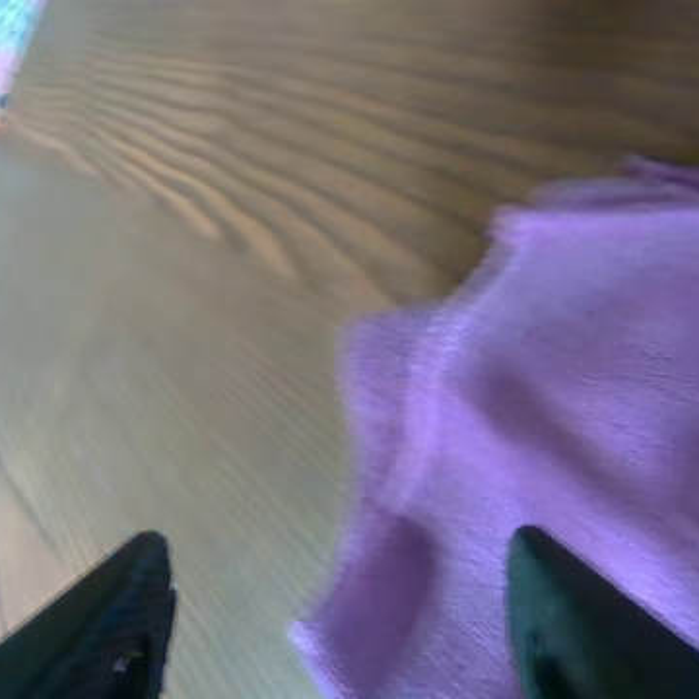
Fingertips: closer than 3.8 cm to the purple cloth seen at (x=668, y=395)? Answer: No.
